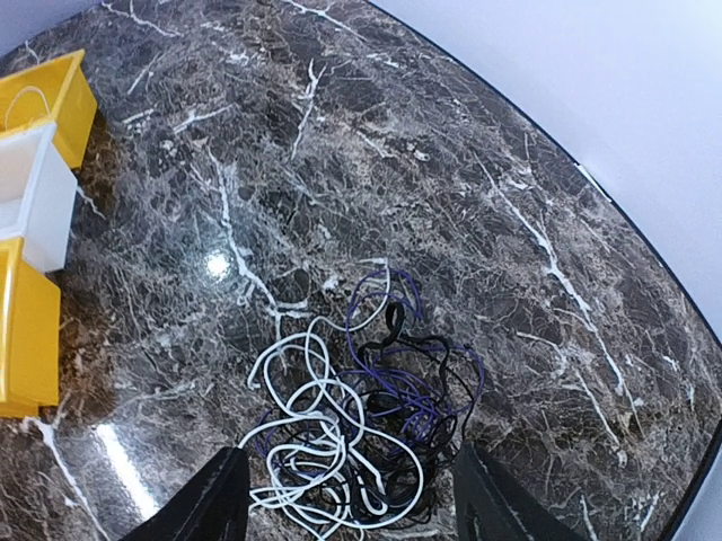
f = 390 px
Would the left arm have the shorter reach to the yellow bin at (31, 298), if arms stood at the photo's left and right edges? Answer: yes
When the yellow bin at (31, 298) is dragged toward the photo's centre, which side of it leads, right or left? Answer: right
